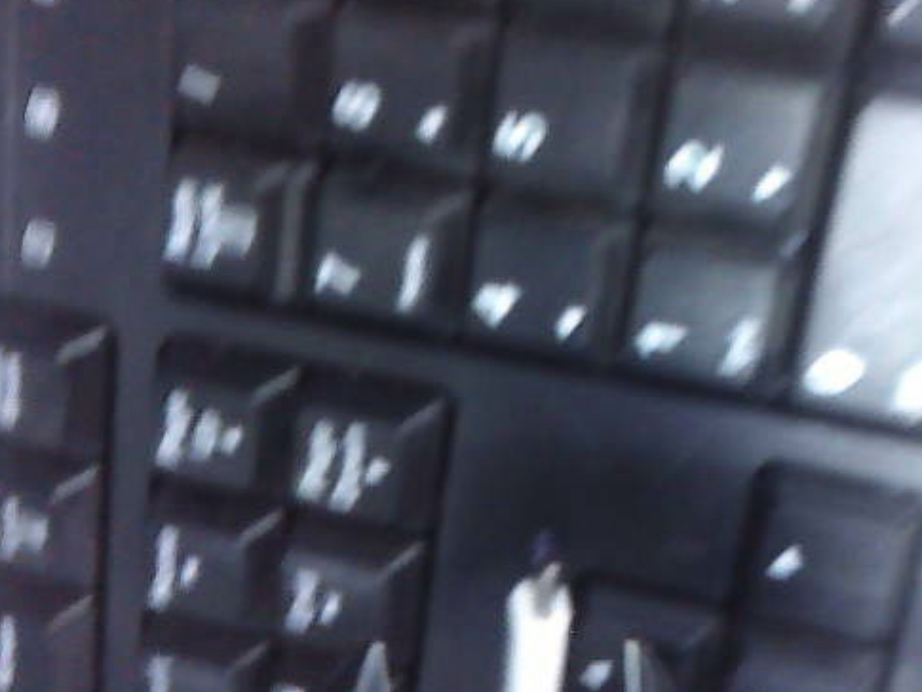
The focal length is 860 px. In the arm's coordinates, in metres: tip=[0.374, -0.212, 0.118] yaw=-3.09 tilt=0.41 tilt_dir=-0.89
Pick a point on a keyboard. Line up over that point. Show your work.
Keyboard: pixel (525, 267)
Spot straight below the gripper: (528, 612)
Offset right in the image ≈ 0.000 m
Offset up in the image ≈ 0.042 m
Image right, in the arm's axes = (cos(yaw), sin(yaw)) = (cos(-3.09), sin(-3.09)) = (-0.999, -0.052)
Image up, in the arm's axes = (-sin(yaw), cos(yaw)) = (0.052, -0.999)
Move = offset right * image right + offset up * image up = 0.000 * (-0.999, -0.052) + 0.042 * (0.052, -0.999) = (0.002, -0.042) m
Target = tip + move = (0.374, -0.212) + (0.002, -0.042) = (0.376, -0.254) m
Length of the move = sqrt(0.002^2 + (-0.042)^2) = 0.042 m
Lined up before the move (within 0.02 m)? 0.042 >= 0.02, so no
